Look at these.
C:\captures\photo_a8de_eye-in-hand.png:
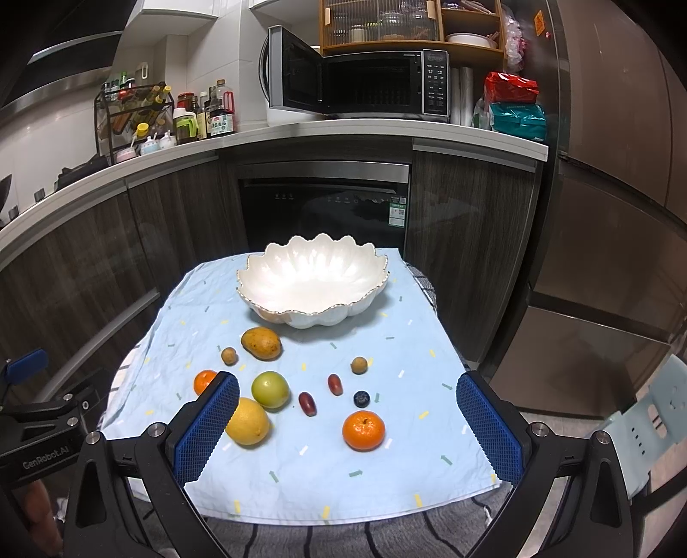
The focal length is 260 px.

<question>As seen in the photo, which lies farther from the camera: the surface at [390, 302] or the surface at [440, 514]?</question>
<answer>the surface at [390, 302]</answer>
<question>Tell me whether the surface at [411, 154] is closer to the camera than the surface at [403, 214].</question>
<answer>yes</answer>
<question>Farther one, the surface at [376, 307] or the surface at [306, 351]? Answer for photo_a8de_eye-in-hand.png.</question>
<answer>the surface at [376, 307]</answer>
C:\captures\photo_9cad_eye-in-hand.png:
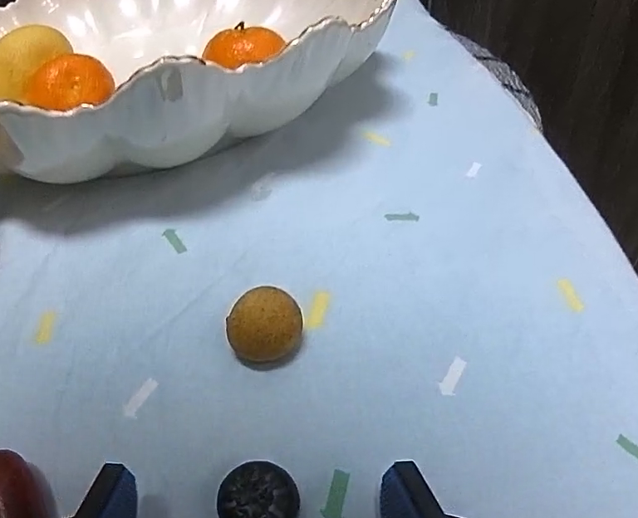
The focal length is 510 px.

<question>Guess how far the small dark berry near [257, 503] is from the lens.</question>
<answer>~11.4 cm</answer>
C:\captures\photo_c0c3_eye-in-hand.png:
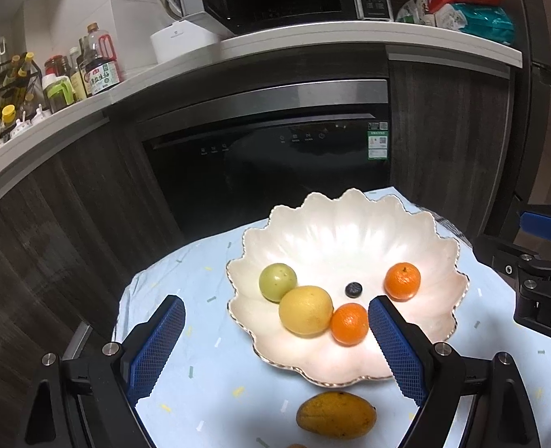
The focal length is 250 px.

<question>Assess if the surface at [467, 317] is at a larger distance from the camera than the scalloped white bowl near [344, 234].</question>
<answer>no</answer>
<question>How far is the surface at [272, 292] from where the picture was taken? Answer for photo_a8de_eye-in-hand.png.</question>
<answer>~52.0 cm</answer>
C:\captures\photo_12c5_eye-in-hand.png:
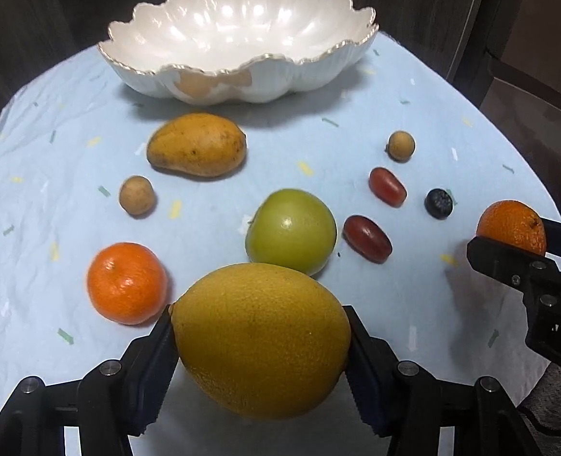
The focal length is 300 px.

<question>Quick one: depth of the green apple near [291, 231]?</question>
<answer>~13.8 cm</answer>
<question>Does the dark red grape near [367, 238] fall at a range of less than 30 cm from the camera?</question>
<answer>yes</answer>
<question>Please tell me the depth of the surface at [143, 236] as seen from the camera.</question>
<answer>~18.0 cm</answer>
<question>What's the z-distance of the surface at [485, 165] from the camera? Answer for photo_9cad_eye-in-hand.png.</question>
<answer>~23.3 cm</answer>
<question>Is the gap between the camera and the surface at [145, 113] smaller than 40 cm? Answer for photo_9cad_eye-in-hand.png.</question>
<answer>yes</answer>
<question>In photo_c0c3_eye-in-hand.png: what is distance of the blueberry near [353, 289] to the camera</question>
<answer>~29.4 cm</answer>
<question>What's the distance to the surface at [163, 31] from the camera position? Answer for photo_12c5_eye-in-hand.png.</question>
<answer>~28.9 cm</answer>
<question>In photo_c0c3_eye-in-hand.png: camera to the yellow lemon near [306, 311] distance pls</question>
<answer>~24.4 cm</answer>
